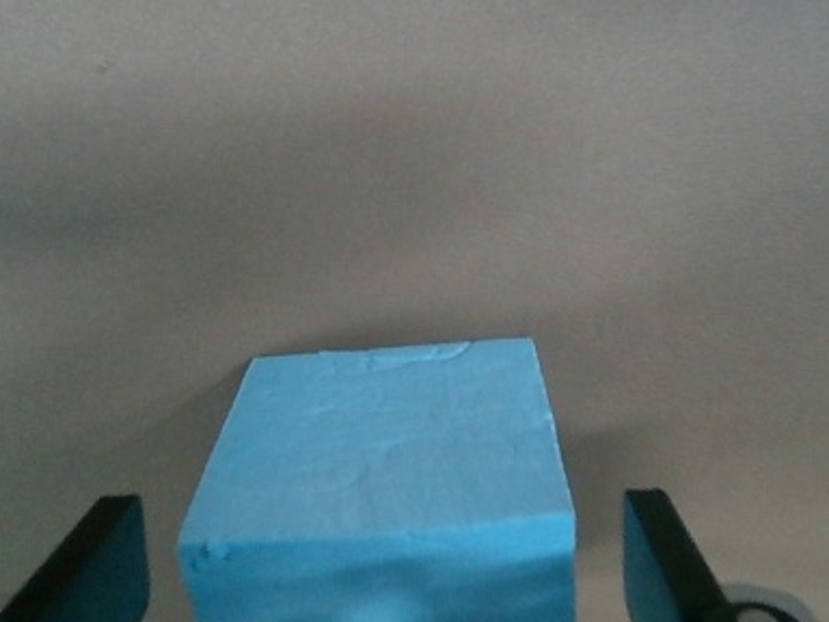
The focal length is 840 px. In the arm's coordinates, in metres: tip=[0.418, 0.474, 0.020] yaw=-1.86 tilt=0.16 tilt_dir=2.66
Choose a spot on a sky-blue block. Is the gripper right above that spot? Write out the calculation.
Sky-blue block: at (376, 549)
Where the gripper would land: (386, 512)
Error right in the image ≈ 0.002 m
Error up in the image ≈ 0.020 m (measured parallel to the ground, though from here the point appears below the landing spot)
Image right, in the arm's axes = (cos(yaw), sin(yaw)) = (cos(-1.86), sin(-1.86)) = (-0.285, -0.958)
Image up, in the arm's axes = (-sin(yaw), cos(yaw)) = (0.958, -0.285)
Move = error right · image right + error up · image up = 0.002 · (-0.285, -0.958) + 0.020 · (0.958, -0.285) = (0.019, -0.008) m
Goal = tip + move = (0.418, 0.474) + (0.019, -0.008) = (0.437, 0.466) m
Length of the move = √(0.019² + (-0.008)²) = 0.021 m
Lined up (within 0.02 m)? 0.021 ≥ 0.02, so no
